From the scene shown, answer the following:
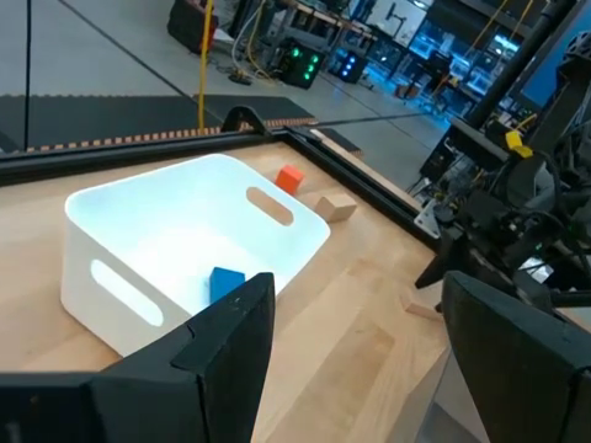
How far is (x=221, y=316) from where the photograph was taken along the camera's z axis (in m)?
0.078

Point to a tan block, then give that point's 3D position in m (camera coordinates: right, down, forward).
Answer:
(336, 209), at (0.059, -0.016, 0.559)

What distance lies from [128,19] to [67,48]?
128.1cm

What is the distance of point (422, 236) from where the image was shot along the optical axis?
65.9cm

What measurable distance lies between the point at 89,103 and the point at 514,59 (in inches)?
81.01

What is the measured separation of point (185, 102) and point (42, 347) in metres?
2.748

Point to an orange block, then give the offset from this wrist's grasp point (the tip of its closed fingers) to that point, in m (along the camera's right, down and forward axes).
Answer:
(288, 180), offset (-0.025, -0.079, 0.463)

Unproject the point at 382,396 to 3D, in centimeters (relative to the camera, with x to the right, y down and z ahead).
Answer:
(7.7, 15.6, 34.8)

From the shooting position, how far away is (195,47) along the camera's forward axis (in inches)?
146.09

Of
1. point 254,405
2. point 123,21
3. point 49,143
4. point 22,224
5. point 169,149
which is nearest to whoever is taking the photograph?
point 254,405

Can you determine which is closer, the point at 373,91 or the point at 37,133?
the point at 37,133

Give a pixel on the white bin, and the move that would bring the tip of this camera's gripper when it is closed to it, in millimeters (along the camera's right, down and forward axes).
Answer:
(186, 251), offset (-118, 8, 271)

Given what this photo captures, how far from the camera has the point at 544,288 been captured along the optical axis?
398 mm

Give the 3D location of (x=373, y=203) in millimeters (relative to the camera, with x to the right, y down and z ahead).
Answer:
(136, -31, 688)

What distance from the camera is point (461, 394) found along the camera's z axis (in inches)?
13.85

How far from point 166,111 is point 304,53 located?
2.239m

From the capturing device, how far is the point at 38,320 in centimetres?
26.8

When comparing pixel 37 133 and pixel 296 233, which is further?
pixel 37 133

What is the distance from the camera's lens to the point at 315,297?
1.375 ft

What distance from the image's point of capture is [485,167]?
103.7 centimetres
